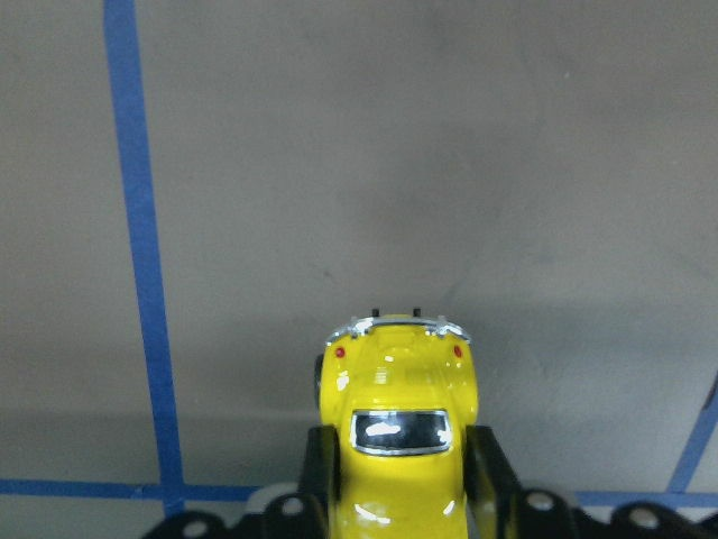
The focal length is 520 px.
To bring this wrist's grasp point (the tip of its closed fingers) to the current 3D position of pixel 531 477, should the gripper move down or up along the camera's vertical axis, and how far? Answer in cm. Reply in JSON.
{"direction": "down", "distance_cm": 4.0}

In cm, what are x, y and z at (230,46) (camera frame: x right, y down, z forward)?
(-4.3, -6.9, 16.4)

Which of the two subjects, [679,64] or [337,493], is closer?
[337,493]

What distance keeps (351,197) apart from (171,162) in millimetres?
63

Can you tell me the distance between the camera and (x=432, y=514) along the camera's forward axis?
14.1 cm

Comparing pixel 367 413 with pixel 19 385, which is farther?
pixel 19 385

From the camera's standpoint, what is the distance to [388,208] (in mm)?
187

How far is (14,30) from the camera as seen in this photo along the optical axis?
160 millimetres

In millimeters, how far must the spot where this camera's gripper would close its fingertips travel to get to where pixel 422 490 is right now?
21

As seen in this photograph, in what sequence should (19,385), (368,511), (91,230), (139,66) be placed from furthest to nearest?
(19,385) > (91,230) > (139,66) > (368,511)

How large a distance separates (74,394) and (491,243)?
182mm

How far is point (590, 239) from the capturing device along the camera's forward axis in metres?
0.195

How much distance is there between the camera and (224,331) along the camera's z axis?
20.7 cm

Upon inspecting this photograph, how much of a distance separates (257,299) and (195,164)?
0.055 metres

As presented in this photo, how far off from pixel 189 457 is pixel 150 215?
0.114 metres

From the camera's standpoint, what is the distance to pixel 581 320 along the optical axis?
0.687ft

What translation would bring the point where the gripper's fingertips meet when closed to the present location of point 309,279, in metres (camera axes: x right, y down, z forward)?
(-0.032, -0.055, 0.039)

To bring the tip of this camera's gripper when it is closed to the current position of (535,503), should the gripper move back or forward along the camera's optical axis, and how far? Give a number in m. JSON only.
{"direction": "back", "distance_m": 0.049}

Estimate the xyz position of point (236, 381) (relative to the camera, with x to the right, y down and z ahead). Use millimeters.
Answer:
(-54, 48, 217)

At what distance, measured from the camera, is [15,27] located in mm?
160

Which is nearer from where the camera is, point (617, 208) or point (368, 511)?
point (368, 511)

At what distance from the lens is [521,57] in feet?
0.550

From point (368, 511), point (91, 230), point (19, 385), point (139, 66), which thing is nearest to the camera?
point (368, 511)

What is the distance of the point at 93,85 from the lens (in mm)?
168

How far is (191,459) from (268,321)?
0.081 m

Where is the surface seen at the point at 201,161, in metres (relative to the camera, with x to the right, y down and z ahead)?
(-0.057, -0.036, 0.179)

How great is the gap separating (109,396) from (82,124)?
113 millimetres
